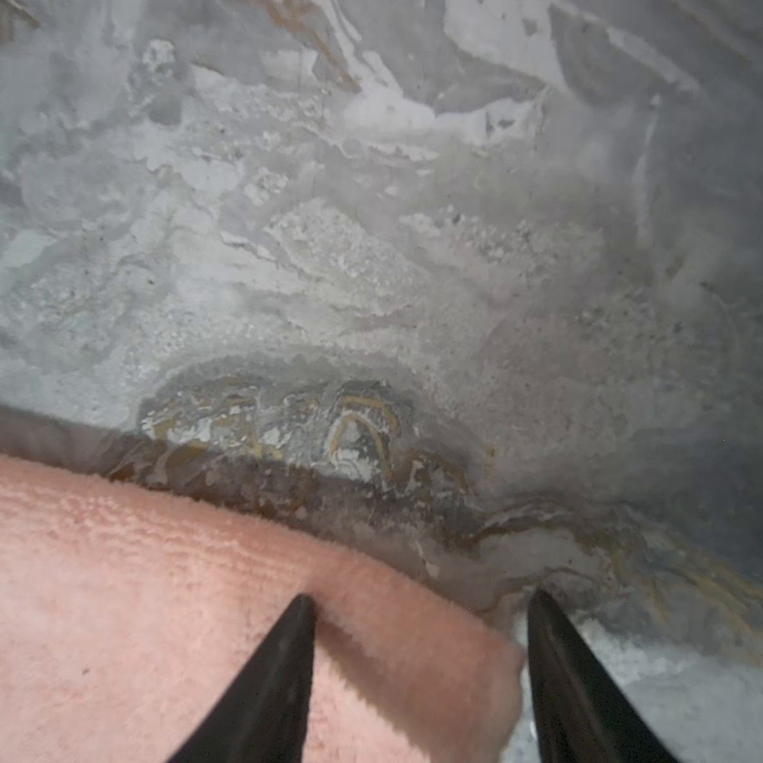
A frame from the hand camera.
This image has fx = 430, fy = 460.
lateral gap from the gripper to the pink towel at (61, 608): left: 9.9 cm
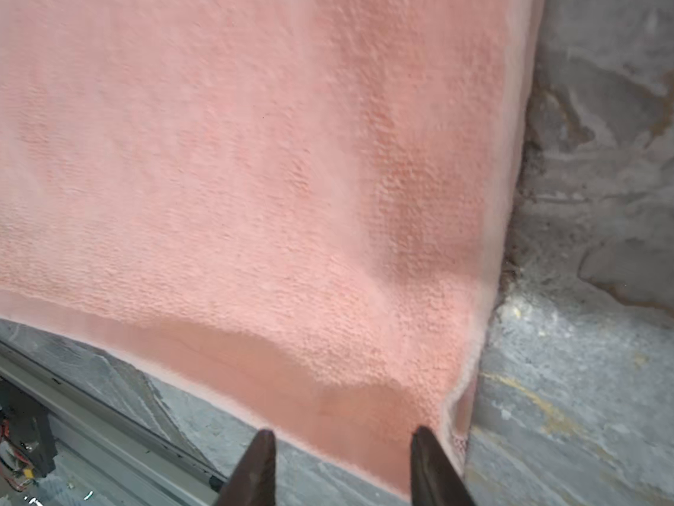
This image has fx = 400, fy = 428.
lateral gap from the gripper to the pink towel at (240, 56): left: 3.1 cm
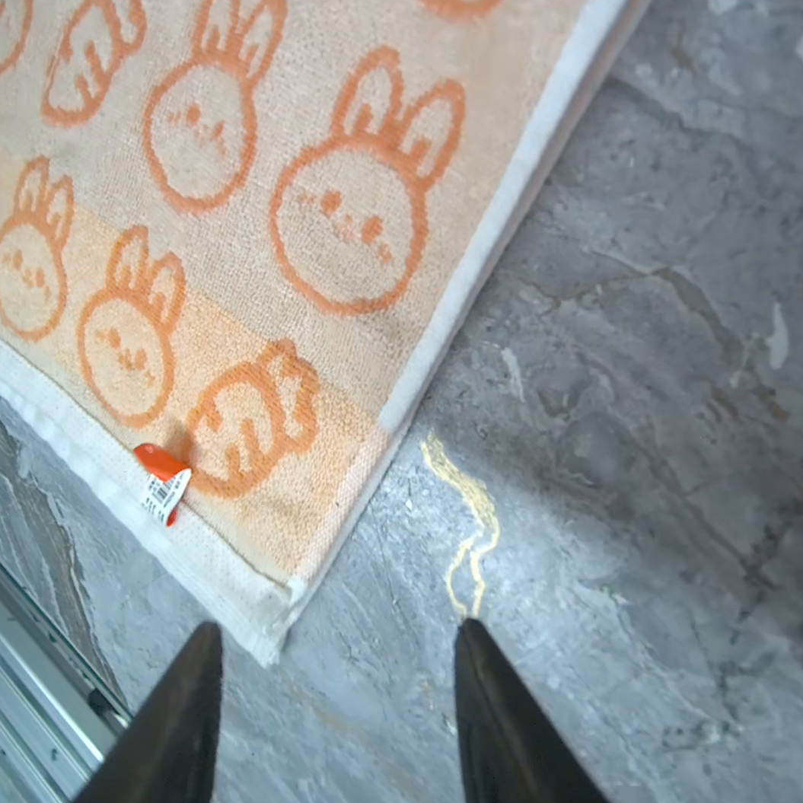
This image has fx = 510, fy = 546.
lateral gap from the gripper to the bunny towel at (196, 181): left: 4.3 cm
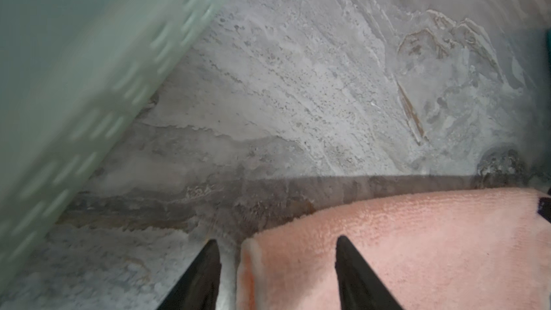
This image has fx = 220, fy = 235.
lateral gap from the gripper to the orange towel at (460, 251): right: 14.9 cm
